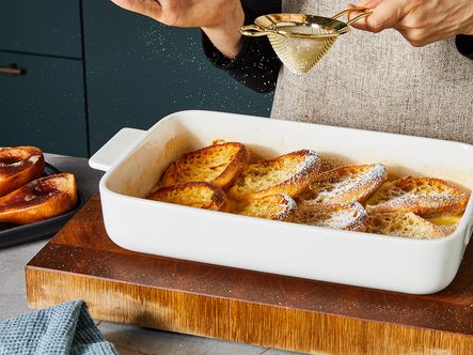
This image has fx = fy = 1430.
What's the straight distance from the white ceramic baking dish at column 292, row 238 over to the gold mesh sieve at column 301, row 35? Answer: Around 0.7 ft
